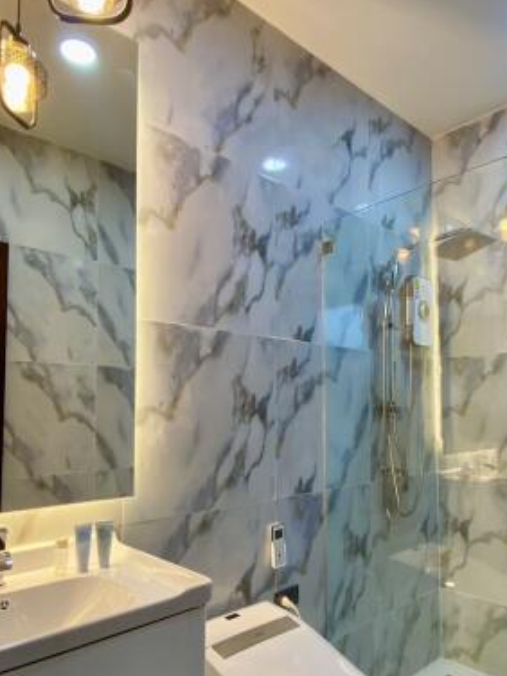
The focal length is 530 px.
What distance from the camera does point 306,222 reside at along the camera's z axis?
2.05 meters

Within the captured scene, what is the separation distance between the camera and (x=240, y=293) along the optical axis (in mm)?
1771

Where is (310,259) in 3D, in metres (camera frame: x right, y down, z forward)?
(0.22, -0.29, 2.04)

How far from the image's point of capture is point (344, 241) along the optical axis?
7.18ft

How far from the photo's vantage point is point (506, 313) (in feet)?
7.54

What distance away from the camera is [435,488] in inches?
92.6

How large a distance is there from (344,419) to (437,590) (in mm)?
1011

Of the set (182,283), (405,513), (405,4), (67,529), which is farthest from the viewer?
(405,513)

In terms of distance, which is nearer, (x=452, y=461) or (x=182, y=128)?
(x=182, y=128)

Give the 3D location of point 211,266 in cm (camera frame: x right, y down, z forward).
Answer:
(-13, -22, 170)

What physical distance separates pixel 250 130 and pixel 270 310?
616mm

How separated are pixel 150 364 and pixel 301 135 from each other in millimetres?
1110

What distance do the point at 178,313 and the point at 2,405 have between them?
546 millimetres

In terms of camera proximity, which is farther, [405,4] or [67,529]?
[405,4]

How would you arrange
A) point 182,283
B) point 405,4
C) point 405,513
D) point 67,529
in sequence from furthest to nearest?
1. point 405,513
2. point 405,4
3. point 182,283
4. point 67,529

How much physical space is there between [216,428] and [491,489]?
52.5 inches

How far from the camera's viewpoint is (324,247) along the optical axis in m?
2.11

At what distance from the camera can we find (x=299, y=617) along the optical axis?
5.35ft

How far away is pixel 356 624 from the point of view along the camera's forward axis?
6.62 ft

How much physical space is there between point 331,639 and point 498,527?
2.88ft

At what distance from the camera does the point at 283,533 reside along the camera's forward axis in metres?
1.79

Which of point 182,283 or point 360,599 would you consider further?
point 360,599

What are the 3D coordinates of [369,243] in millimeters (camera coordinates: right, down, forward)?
(496, -390, 2272)
